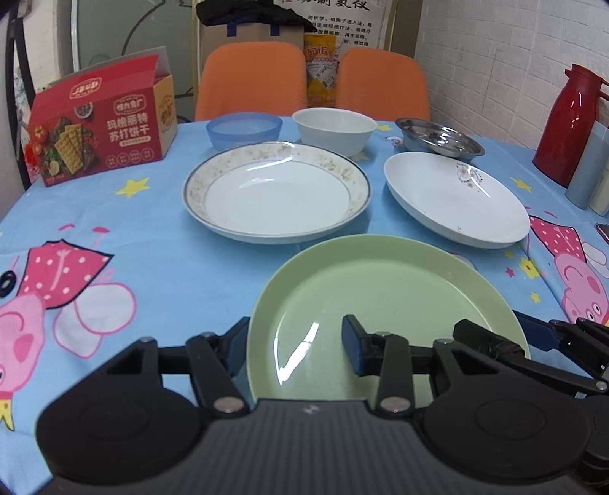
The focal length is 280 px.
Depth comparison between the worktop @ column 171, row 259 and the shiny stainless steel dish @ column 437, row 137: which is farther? My answer is the shiny stainless steel dish.
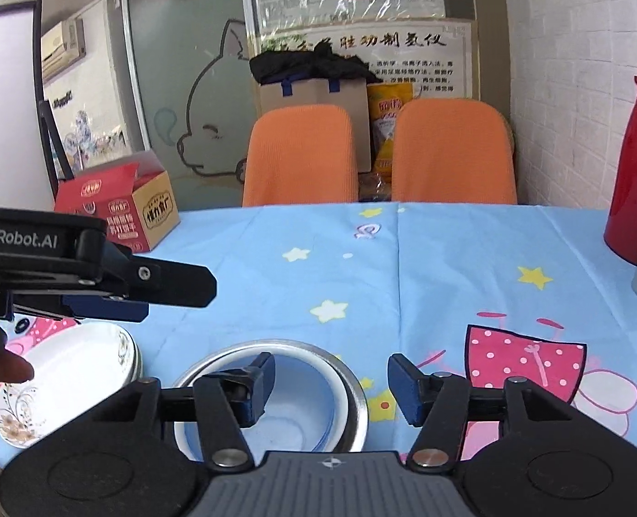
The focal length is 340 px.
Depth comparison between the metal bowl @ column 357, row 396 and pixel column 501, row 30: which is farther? My answer is pixel column 501, row 30.
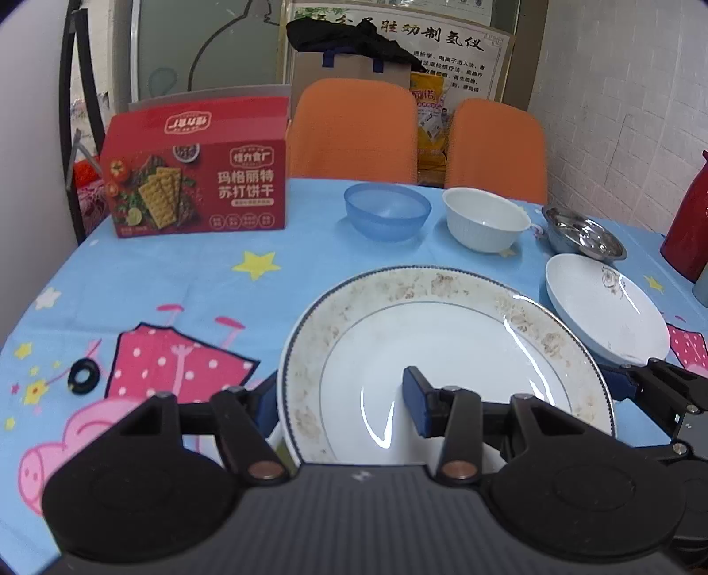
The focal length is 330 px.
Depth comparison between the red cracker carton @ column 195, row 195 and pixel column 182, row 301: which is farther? My answer is the red cracker carton @ column 195, row 195.
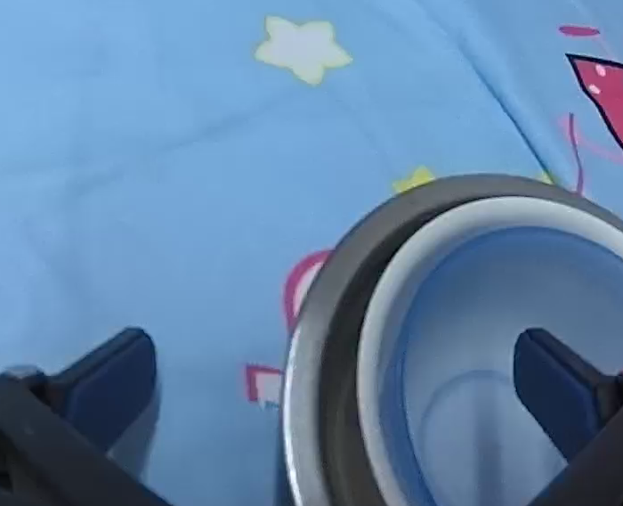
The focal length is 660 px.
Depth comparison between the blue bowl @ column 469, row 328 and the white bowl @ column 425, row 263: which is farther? My answer is the blue bowl.
